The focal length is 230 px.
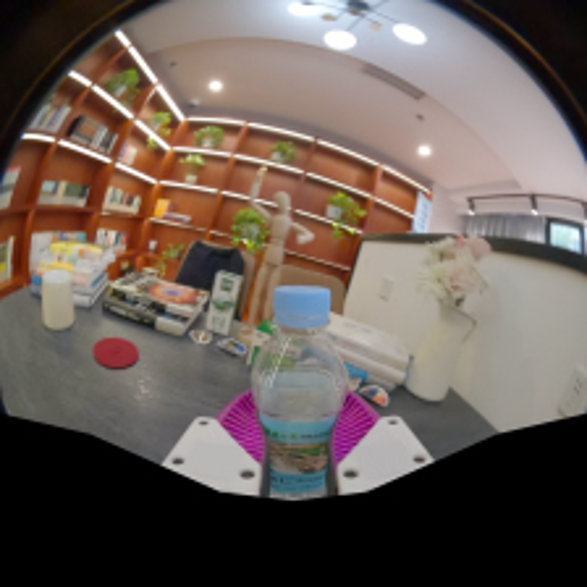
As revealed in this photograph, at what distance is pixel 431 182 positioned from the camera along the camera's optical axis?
7.669ft

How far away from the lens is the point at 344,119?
1.777 meters

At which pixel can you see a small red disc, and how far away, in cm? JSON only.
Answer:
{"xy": [116, 352], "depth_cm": 26.9}

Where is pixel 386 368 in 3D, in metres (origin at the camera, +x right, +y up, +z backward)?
(0.186, -0.154, -0.421)

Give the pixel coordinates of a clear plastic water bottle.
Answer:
(300, 394)

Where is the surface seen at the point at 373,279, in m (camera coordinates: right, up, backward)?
(0.400, 0.067, -1.122)

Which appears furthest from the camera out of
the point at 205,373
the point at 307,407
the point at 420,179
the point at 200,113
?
the point at 420,179

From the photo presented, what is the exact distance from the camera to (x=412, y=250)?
2.754 ft

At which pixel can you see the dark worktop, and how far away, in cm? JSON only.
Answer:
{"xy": [119, 394], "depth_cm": 19.9}

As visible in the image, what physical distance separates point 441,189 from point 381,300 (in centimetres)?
237.3

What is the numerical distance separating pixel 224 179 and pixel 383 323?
81.13 inches

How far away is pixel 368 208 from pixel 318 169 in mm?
714

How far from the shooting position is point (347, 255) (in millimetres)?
2601

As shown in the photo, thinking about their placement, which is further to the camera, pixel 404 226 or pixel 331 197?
pixel 404 226

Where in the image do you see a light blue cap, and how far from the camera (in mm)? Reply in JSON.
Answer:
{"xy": [302, 307], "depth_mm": 96}

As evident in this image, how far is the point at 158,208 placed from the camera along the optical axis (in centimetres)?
210.7

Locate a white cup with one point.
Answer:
[58,305]

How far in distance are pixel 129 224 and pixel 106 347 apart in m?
2.499

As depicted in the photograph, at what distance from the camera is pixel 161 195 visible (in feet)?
7.033

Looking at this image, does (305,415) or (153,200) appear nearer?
(305,415)

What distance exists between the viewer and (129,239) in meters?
2.116

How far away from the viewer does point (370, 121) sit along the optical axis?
168.1 centimetres
